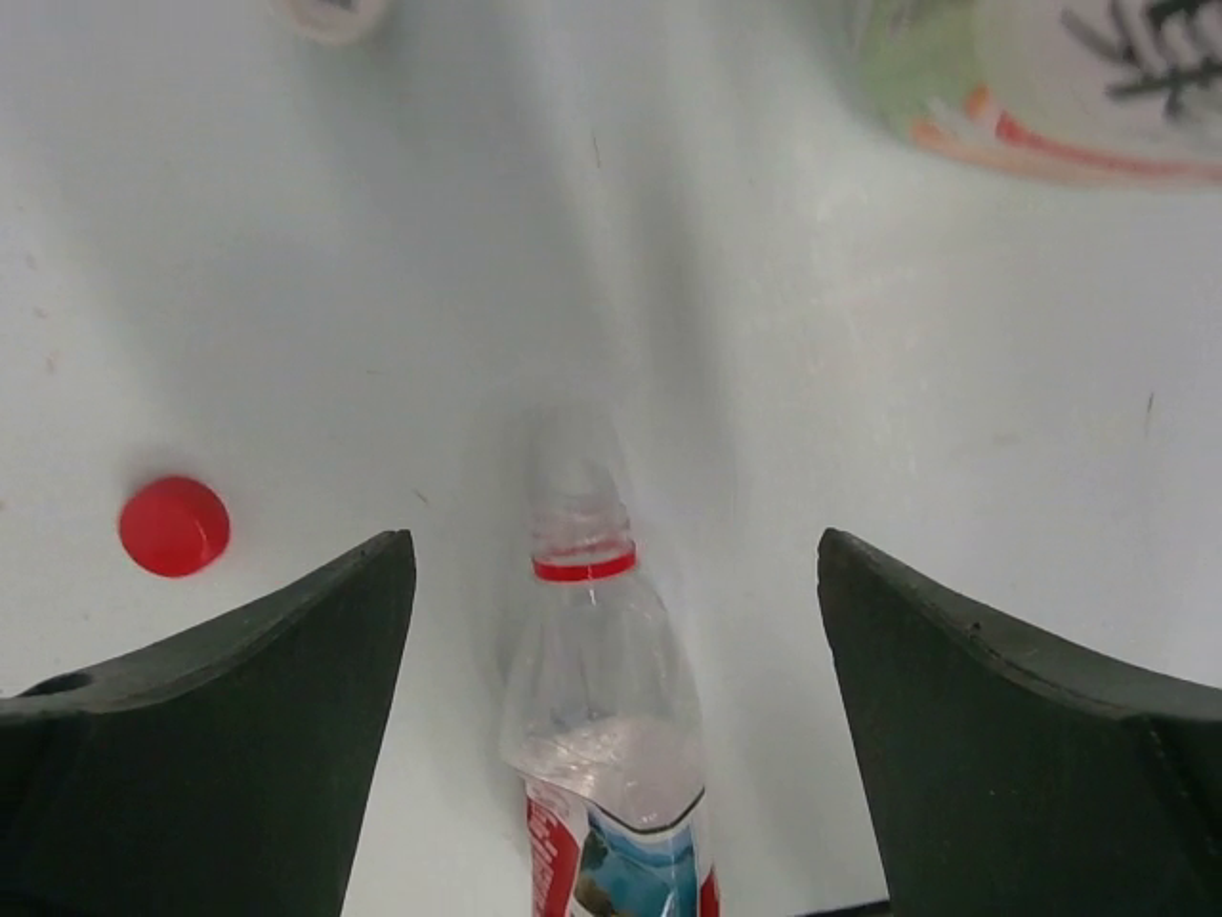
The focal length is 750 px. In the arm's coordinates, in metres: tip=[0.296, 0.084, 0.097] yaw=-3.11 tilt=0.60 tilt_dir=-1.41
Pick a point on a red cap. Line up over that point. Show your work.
Red cap: pixel (176, 524)
Where the gripper would land: (640, 437)
Error right in the picture ≈ -0.147 m
Error up in the picture ≈ -0.027 m
Picture right, in the arm's axes = (cos(yaw), sin(yaw)) = (cos(-3.11), sin(-3.11)) = (-1.000, -0.032)
Picture up, in the arm's axes = (-sin(yaw), cos(yaw)) = (0.032, -1.000)
Move = error right × picture right + error up × picture up = -0.147 × (-1.000, -0.032) + (-0.027) × (0.032, -1.000) = (0.146, 0.032) m
Target = tip + move = (0.296, 0.084) + (0.146, 0.032) = (0.442, 0.116) m
Length of the move = √(0.146² + 0.032²) = 0.149 m
Already lined up (within 0.02 m)? 0.149 ≥ 0.02, so no
